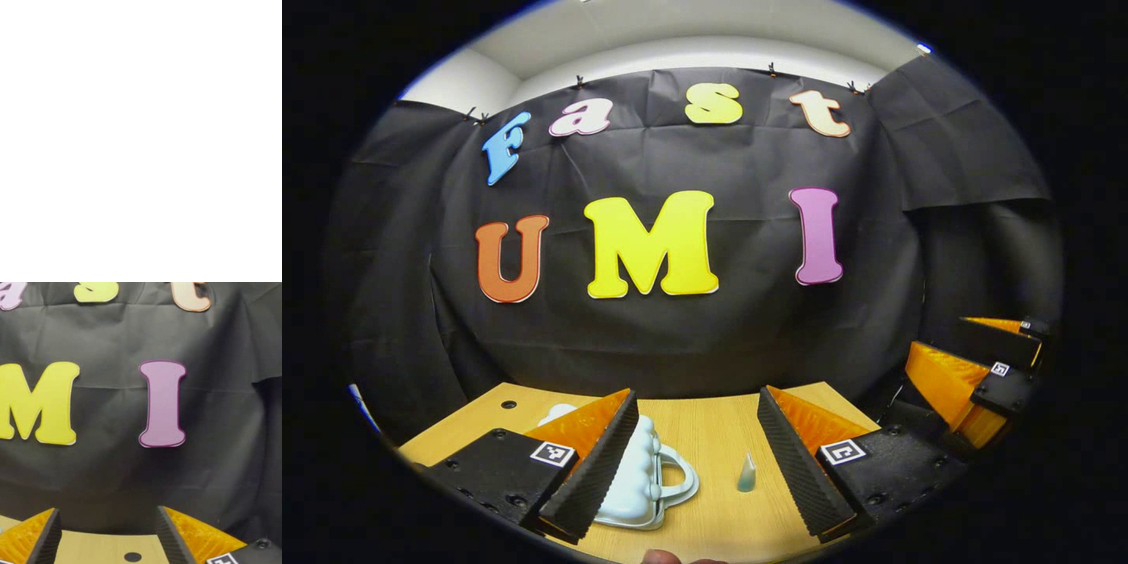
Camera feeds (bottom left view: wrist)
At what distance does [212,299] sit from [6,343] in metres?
0.86

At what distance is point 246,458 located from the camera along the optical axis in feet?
2.64

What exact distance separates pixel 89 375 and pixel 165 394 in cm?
25.7

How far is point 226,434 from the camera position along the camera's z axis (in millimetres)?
801

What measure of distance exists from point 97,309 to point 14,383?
17.25 inches

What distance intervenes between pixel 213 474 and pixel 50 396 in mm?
651

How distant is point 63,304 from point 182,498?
93.8 centimetres

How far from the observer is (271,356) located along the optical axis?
80.2 cm

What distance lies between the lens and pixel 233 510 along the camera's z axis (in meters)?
0.81

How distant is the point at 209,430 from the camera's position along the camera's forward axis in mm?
788

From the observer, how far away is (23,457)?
73.7cm

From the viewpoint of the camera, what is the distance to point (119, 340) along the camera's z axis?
752 mm

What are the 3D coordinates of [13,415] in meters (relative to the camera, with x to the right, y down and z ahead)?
(-0.457, -0.033, 0.743)

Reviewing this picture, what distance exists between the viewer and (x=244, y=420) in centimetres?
81.7

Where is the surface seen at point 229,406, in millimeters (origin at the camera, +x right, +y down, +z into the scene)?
(327, -72, 804)

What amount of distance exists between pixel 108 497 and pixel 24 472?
1.055ft

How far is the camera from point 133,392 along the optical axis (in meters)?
0.73

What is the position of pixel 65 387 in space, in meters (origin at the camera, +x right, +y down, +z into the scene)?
(-0.250, -0.140, 0.738)
